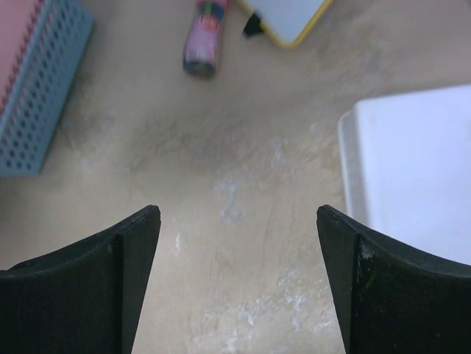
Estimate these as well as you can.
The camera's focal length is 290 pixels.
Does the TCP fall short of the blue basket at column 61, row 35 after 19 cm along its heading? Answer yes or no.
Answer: yes
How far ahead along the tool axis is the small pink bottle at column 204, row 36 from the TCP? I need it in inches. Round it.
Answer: Looks like 11 in.
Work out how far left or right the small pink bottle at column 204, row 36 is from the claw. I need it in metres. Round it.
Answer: It's 0.04 m to the left.
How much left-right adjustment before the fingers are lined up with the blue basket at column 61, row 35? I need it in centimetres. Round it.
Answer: It comes to 25 cm to the left.
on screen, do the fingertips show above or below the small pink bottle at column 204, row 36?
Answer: In the photo, the fingertips are below the small pink bottle at column 204, row 36.
